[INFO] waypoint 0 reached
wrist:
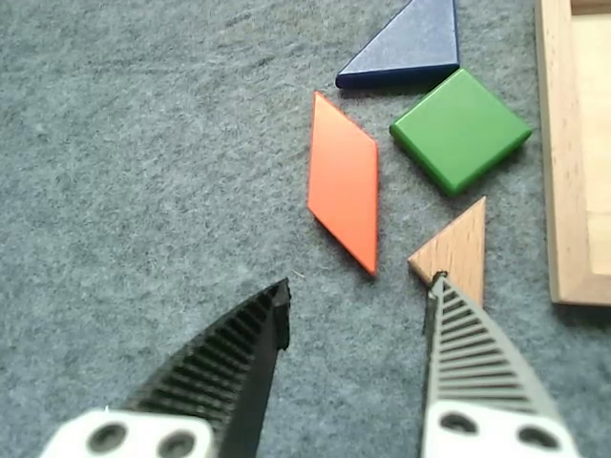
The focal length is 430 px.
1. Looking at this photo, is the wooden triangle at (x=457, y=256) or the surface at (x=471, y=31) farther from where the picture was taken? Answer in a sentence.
Comparing how far the wooden triangle at (x=457, y=256) and the surface at (x=471, y=31) are from the camera, the farther is the surface at (x=471, y=31).
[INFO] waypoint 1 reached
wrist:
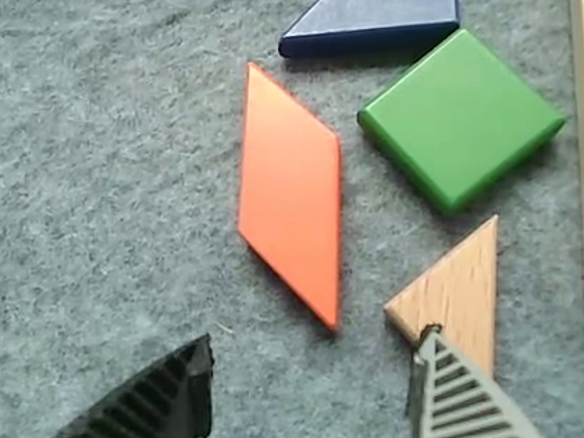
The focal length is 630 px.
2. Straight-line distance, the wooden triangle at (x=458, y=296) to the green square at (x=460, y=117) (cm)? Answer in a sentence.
The vector from the wooden triangle at (x=458, y=296) to the green square at (x=460, y=117) has a length of 4.5cm.
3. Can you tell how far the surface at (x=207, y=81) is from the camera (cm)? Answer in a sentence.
From the viewpoint of this photo, the surface at (x=207, y=81) is 18.3cm away.
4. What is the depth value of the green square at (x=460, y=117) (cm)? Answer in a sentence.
The green square at (x=460, y=117) has a depth from the camera of 16.1cm.
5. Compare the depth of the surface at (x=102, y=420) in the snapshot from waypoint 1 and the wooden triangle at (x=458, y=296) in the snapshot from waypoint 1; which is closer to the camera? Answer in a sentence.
Between the surface at (x=102, y=420) in the snapshot from waypoint 1 and the wooden triangle at (x=458, y=296) in the snapshot from waypoint 1, the one that comes first in depth is the surface at (x=102, y=420) in the snapshot from waypoint 1.
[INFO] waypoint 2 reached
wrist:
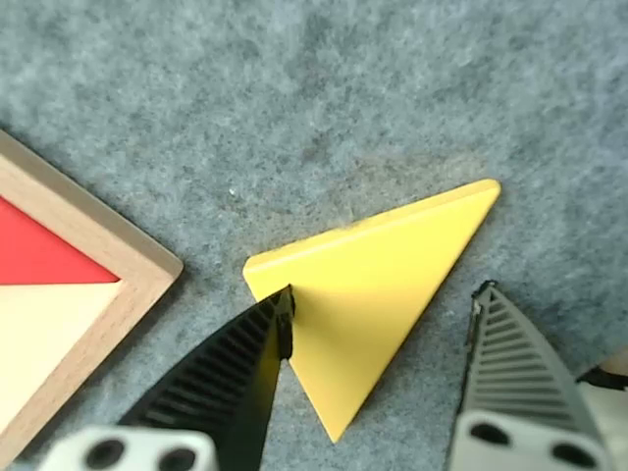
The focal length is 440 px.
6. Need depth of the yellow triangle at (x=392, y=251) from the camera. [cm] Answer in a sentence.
Seen from the camera, the yellow triangle at (x=392, y=251) lies at a depth of 11.3cm.
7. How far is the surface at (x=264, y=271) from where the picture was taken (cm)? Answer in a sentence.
The surface at (x=264, y=271) appears at a camera distance of 11.9cm.
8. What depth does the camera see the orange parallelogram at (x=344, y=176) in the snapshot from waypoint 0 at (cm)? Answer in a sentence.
The orange parallelogram at (x=344, y=176) in the snapshot from waypoint 0 appears at a camera distance of 15.9cm.
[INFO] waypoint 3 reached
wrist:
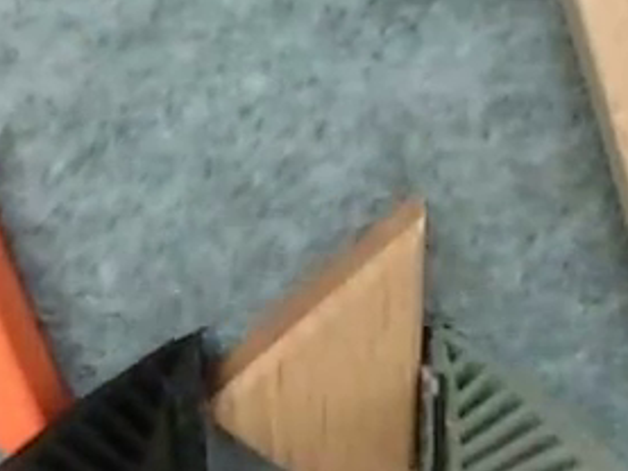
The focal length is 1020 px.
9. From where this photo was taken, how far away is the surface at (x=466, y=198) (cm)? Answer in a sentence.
The surface at (x=466, y=198) lies at roughly 10.9cm from the camera.
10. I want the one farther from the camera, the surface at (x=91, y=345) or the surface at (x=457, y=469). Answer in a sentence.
Given the surface at (x=91, y=345) and the surface at (x=457, y=469), the farther one from the lens is the surface at (x=91, y=345).
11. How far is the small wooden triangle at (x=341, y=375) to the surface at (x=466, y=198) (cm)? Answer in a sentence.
The 3D distance between the small wooden triangle at (x=341, y=375) and the surface at (x=466, y=198) comes to 2.3cm.
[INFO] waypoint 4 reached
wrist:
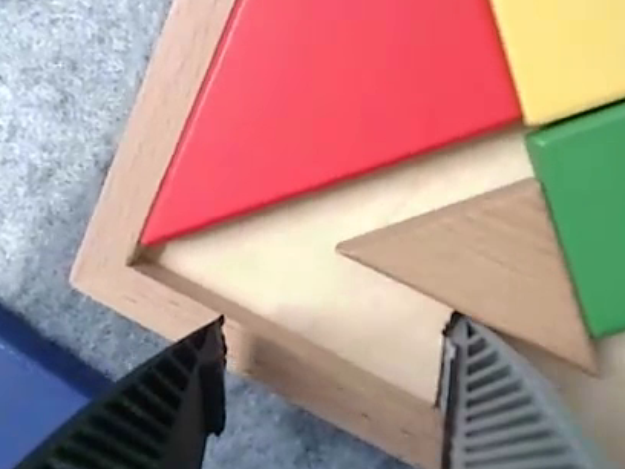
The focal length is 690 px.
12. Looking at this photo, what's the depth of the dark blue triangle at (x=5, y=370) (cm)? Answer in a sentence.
The dark blue triangle at (x=5, y=370) sits 13.5cm from the camera.
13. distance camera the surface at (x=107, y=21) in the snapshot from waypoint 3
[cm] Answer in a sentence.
The surface at (x=107, y=21) in the snapshot from waypoint 3 is at a depth of 9.7cm.
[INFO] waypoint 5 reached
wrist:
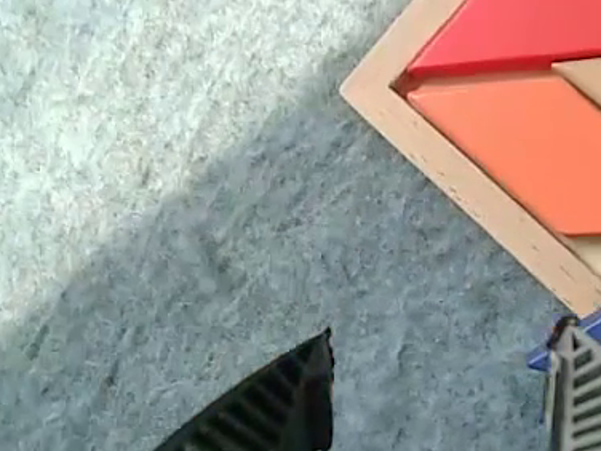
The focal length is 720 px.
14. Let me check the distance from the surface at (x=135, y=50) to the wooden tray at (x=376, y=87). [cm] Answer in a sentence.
Going straight from the surface at (x=135, y=50) to the wooden tray at (x=376, y=87) covers 7.4cm.
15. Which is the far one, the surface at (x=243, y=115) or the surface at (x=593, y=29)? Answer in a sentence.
Comparing the surface at (x=593, y=29) and the surface at (x=243, y=115), the more distant object is the surface at (x=243, y=115).
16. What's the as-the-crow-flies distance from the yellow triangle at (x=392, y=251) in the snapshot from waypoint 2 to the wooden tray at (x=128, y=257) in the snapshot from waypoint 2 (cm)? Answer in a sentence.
In the real scene, the yellow triangle at (x=392, y=251) in the snapshot from waypoint 2 and the wooden tray at (x=128, y=257) in the snapshot from waypoint 2 are separated by 6.8cm, point to point.
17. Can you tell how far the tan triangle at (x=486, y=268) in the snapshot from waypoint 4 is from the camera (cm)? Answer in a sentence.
Measured from the camera, the tan triangle at (x=486, y=268) in the snapshot from waypoint 4 is 11.8cm away.
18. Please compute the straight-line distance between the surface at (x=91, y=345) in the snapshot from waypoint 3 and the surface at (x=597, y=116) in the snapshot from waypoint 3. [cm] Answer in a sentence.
Going straight from the surface at (x=91, y=345) in the snapshot from waypoint 3 to the surface at (x=597, y=116) in the snapshot from waypoint 3 covers 6.2cm.
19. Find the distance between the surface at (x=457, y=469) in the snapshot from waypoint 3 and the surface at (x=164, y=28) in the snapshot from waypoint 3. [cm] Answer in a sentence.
A string stretched from the surface at (x=457, y=469) in the snapshot from waypoint 3 to the surface at (x=164, y=28) in the snapshot from waypoint 3 would measure 5.1cm.
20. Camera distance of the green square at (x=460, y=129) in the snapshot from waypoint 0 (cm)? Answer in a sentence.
In camera coordinates, the green square at (x=460, y=129) in the snapshot from waypoint 0 has a depth of 15.5cm.
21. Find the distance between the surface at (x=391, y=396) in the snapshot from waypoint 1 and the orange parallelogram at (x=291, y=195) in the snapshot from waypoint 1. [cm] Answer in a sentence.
The surface at (x=391, y=396) in the snapshot from waypoint 1 and the orange parallelogram at (x=291, y=195) in the snapshot from waypoint 1 are 5.5cm apart.
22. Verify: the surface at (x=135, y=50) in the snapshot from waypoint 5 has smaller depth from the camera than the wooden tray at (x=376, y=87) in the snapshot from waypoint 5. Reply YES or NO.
NO
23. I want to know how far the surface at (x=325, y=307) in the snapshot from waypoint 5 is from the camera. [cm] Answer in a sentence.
By my estimate, the surface at (x=325, y=307) in the snapshot from waypoint 5 is 18.5cm from the camera.
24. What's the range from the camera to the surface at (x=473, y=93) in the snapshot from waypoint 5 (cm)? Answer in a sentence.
From where the picture was taken, the surface at (x=473, y=93) in the snapshot from waypoint 5 is about 16.2cm away.
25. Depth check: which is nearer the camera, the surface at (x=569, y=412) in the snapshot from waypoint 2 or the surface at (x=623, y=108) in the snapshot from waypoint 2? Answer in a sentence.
Checking the surface at (x=569, y=412) in the snapshot from waypoint 2 against the surface at (x=623, y=108) in the snapshot from waypoint 2, the one with less depth is the surface at (x=569, y=412) in the snapshot from waypoint 2.
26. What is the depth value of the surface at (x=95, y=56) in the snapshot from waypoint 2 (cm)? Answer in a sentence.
The distance between the lens and the surface at (x=95, y=56) in the snapshot from waypoint 2 is 10.1cm.
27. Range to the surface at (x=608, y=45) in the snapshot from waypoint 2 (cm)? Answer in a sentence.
In camera coordinates, the surface at (x=608, y=45) in the snapshot from waypoint 2 has a depth of 9.7cm.
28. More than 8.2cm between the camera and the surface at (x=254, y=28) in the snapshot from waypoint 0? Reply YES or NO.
YES
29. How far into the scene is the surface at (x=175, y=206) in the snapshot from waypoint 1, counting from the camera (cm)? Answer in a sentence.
The z-distance from the camera to the surface at (x=175, y=206) in the snapshot from waypoint 1 is 17.3cm.
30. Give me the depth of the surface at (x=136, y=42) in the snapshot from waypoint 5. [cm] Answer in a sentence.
The range from the camera to the surface at (x=136, y=42) in the snapshot from waypoint 5 is 20.6cm.
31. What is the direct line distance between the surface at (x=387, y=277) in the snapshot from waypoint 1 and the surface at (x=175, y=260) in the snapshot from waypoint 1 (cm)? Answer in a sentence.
The surface at (x=387, y=277) in the snapshot from waypoint 1 and the surface at (x=175, y=260) in the snapshot from waypoint 1 sit about 5.6cm from each other.
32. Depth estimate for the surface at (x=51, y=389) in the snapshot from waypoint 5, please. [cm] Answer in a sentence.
The camera sees the surface at (x=51, y=389) in the snapshot from waypoint 5 at a depth of 21.7cm.
